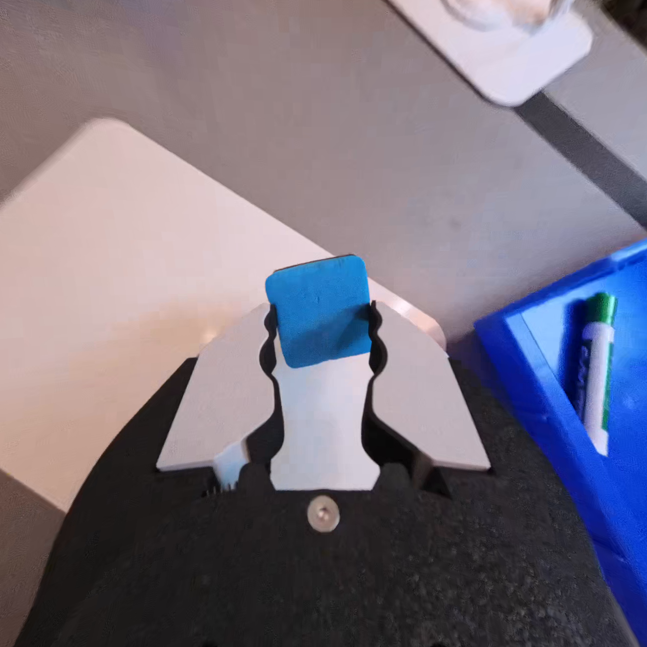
Determine whether the surface at column 317, row 321 is positioned farther from the camera than the surface at column 454, row 108.
Options: Yes | No
Answer: No
Let me know the depth of the surface at column 154, row 225.
Options: 0.201 metres | 0.106 metres
Answer: 0.201 metres
Can you tell if the surface at column 166, row 457 is closer to the camera than the surface at column 296, row 131?
Options: Yes | No
Answer: Yes
Okay, the surface at column 191, row 184 versus the surface at column 349, row 344: which one's closer to the camera?
Options: the surface at column 349, row 344 | the surface at column 191, row 184
Answer: the surface at column 349, row 344
Roughly how far is the surface at column 166, row 457 from the surface at column 154, row 225 in the actual scene?
Options: 0.375 metres | 0.194 metres
Answer: 0.194 metres
If you stretched a string from the surface at column 317, row 321 straight to the surface at column 296, row 131, how long would it be?
Options: 0.190 metres | 0.717 metres | 0.460 metres | 0.295 metres
Answer: 0.190 metres
